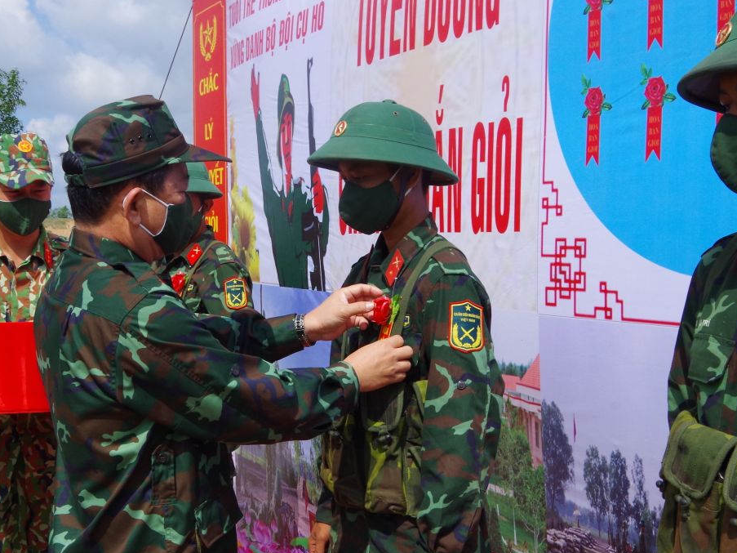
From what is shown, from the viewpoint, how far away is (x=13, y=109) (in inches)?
802

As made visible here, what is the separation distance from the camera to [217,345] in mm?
2059

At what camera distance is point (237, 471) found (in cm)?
575

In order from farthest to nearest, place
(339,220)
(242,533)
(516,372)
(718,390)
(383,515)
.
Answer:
(242,533) > (339,220) > (516,372) > (383,515) > (718,390)

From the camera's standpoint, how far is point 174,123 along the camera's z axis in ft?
7.42

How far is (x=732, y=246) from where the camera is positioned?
196cm

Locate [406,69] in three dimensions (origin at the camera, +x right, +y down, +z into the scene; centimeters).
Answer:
(16, -87, 383)

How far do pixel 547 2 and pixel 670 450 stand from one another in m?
1.81

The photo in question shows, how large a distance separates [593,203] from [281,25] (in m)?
2.57

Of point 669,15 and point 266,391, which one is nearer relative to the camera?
point 266,391

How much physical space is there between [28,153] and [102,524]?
2.06 meters

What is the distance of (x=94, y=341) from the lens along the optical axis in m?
2.02

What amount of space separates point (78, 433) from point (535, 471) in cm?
168

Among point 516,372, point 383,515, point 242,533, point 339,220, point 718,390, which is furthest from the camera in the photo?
point 242,533

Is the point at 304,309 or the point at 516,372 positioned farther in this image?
the point at 304,309

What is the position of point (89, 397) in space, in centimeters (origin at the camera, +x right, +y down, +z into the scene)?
(-65, 28, 204)

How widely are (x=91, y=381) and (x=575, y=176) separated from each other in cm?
171

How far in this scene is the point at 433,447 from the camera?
7.79 ft

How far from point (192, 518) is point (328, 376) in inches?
18.7

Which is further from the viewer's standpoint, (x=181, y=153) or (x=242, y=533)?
(x=242, y=533)

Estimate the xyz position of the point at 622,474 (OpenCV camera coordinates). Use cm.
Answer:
(78, 61, 279)

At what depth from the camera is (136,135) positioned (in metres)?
2.15

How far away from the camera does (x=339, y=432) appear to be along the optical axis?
2731 millimetres
